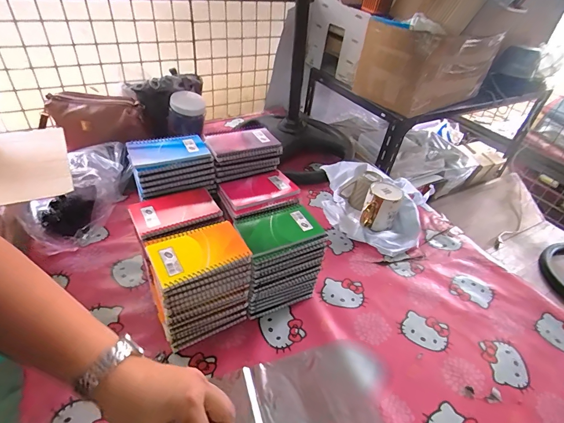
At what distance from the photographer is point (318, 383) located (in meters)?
0.514

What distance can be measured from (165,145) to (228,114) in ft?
2.104

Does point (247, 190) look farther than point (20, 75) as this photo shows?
No

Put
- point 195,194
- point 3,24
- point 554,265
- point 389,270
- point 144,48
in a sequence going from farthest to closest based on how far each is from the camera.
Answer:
point 554,265
point 144,48
point 3,24
point 389,270
point 195,194

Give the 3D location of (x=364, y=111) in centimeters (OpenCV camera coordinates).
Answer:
(35.2, -43.0, 143.4)

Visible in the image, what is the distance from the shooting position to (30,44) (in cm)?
83.3

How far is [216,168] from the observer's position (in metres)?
0.619

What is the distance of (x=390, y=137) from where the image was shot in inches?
38.51

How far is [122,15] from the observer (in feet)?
2.925

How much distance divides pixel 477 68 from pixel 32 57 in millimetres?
1233

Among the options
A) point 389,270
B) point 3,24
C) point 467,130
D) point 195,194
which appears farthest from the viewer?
point 467,130

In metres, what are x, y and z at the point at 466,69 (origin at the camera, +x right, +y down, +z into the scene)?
(0.537, -0.413, 0.972)

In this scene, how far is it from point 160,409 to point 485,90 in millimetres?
1422

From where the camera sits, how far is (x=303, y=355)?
54.8 cm

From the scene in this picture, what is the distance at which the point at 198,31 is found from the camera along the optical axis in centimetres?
102.0

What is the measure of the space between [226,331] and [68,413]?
0.239 meters

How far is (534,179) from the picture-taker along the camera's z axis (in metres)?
1.567

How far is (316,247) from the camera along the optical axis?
0.547 metres

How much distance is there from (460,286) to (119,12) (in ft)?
3.517

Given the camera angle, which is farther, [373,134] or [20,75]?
[373,134]

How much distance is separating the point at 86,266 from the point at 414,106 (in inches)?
35.71

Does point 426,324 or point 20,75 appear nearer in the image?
point 426,324

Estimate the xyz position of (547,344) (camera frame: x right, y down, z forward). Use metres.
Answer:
(0.478, 0.239, 0.600)
